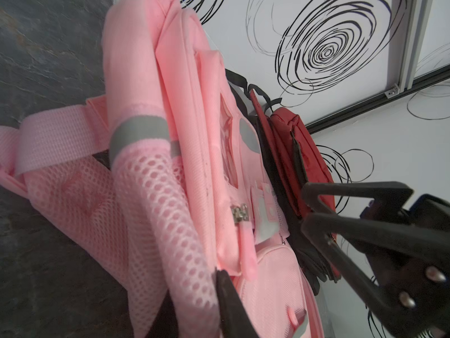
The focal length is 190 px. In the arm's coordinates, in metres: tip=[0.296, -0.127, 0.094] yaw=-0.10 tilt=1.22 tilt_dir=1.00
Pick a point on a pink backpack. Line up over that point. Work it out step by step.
Pink backpack: at (163, 186)
Spot straight below the gripper: (110, 280)
Error right in the picture ≈ -0.045 m, ignoring height (the point only appears right of the landing spot because of the viewpoint)
Error up in the picture ≈ 0.026 m
Picture right, in the arm's axes = (cos(yaw), sin(yaw)) = (cos(-0.10), sin(-0.10)) = (0.995, -0.100)
Picture up, in the arm's axes = (-sin(yaw), cos(yaw)) = (0.100, 0.995)
Move = error right * picture right + error up * picture up = -0.045 * (0.995, -0.100) + 0.026 * (0.100, 0.995) = (-0.042, 0.030) m
Target = tip + move = (0.296, -0.127) + (-0.042, 0.030) = (0.254, -0.097) m
Length of the move = sqrt((-0.042)^2 + 0.030^2) = 0.052 m
Lined up before moving (within 0.02 m)? 0.052 >= 0.02, so no
